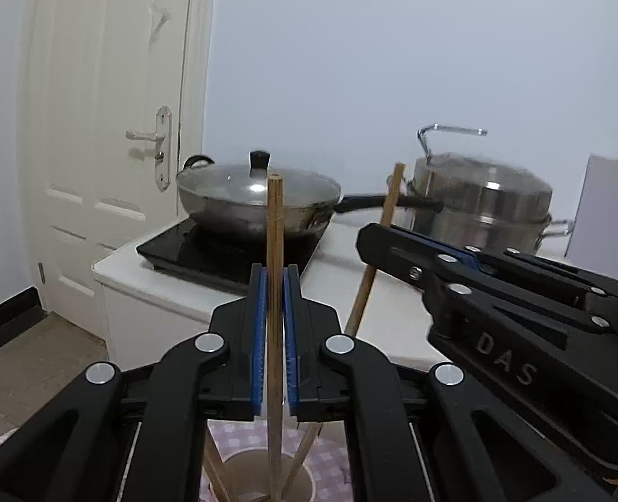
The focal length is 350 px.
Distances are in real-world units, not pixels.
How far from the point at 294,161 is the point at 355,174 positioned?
0.524ft

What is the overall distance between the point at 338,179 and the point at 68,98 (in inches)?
39.36

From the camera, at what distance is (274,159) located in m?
0.897

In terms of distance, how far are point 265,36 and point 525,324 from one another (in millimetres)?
909

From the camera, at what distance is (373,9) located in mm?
697

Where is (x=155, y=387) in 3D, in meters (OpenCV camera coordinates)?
(-0.031, 0.030, 0.066)

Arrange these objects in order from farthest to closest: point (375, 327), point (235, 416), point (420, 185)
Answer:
point (420, 185) > point (375, 327) > point (235, 416)

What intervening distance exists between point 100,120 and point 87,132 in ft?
0.280

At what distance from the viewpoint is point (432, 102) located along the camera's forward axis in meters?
0.760

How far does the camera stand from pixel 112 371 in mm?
67

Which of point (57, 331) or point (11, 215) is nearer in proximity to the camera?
point (11, 215)

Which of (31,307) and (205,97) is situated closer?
(205,97)

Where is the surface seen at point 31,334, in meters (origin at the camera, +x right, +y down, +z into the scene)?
(-1.262, 0.464, 1.244)

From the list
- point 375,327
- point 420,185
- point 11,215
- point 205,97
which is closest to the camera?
point 375,327

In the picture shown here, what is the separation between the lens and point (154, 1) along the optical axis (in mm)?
777

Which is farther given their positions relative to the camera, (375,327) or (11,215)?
(11,215)

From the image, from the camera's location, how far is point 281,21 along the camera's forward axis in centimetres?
75.2

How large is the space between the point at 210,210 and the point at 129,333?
27.1cm

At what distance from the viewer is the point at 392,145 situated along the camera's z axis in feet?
2.693

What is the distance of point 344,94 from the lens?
0.796 meters

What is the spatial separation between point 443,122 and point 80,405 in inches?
34.47

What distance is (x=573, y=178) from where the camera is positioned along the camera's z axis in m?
0.743

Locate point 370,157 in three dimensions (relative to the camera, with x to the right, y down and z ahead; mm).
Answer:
(155, -226, 844)
